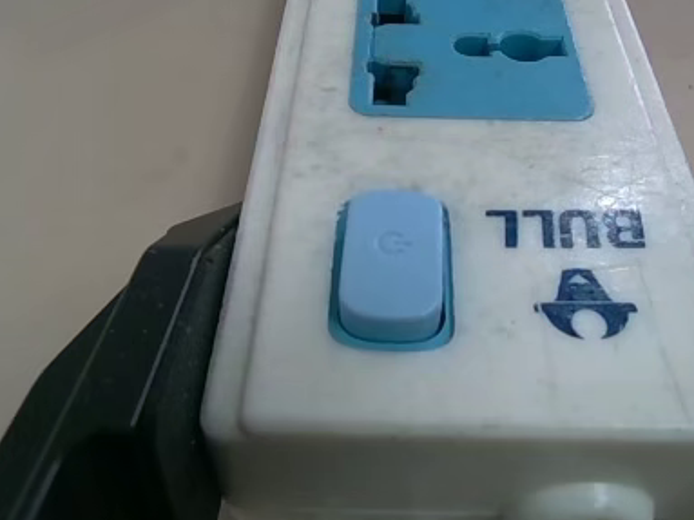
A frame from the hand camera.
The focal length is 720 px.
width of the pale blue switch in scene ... 11 mm
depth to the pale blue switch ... 75 mm
